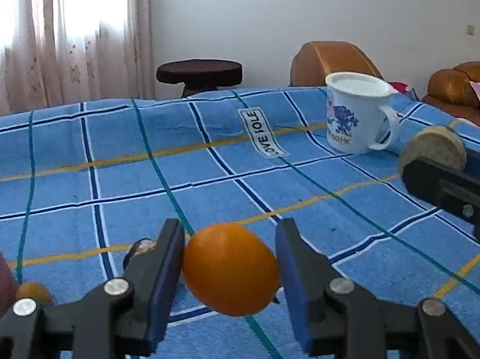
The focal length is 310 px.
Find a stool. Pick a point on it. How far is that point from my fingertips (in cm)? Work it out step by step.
Where the fingertips would meet: pixel (228, 230), depth ≈ 13.1 cm
Stool: pixel (199, 73), depth ≈ 201.0 cm
Forward = object depth − fingertip depth = 201.0 − 13.1 = 187.9 cm
Right of the fingertips ≈ -19.8 cm
Down from the fingertips ≈ -53.3 cm
Total distance = √(forward² + right² + down²) = √(187.9² + (-19.8)² + (-53.3)²) = 196.3 cm
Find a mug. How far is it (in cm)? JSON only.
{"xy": [359, 116], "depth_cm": 38.5}
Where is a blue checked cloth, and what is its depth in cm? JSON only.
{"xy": [116, 187], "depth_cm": 32.4}
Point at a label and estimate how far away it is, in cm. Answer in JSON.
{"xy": [264, 131], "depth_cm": 43.7}
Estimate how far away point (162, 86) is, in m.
2.475
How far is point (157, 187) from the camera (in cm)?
32.8
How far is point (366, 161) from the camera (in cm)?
39.2
